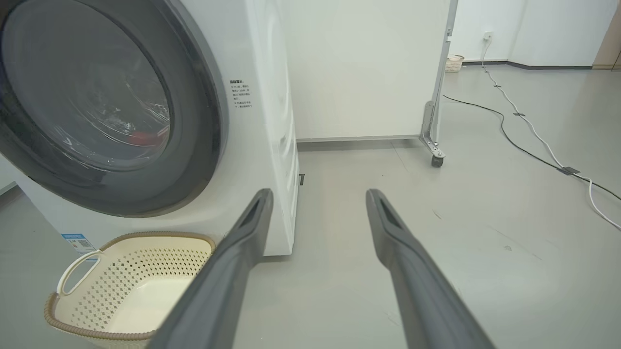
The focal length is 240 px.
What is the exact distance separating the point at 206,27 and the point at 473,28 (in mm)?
2727

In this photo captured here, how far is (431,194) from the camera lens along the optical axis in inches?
32.88

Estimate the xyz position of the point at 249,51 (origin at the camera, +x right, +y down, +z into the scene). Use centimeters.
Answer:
(-8.8, -20.5, 34.5)

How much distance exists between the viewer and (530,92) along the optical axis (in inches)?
64.33

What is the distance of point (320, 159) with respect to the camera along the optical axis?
105.9cm

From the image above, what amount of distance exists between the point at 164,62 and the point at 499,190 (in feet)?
3.33

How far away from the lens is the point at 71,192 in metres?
0.45

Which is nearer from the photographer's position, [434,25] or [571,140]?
[434,25]

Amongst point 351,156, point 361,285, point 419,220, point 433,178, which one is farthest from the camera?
point 351,156

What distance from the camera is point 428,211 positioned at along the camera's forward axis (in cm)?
76.3

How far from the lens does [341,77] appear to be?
895 millimetres

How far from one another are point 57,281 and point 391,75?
1.22 meters

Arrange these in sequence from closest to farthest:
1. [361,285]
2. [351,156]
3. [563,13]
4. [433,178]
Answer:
[361,285], [433,178], [351,156], [563,13]

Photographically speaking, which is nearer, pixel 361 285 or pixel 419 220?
pixel 361 285

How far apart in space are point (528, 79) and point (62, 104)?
2.82 meters

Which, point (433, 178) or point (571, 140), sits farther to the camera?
point (571, 140)

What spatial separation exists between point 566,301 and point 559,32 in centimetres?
281.4

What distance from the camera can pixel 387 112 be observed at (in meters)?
0.98

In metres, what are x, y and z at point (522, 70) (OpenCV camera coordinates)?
(1.979, -1.142, 2.153)

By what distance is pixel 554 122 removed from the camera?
1.24 m

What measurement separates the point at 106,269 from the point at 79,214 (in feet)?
0.45

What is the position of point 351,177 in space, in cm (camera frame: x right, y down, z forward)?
(15.9, -6.3, 93.9)

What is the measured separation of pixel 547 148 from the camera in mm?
1033
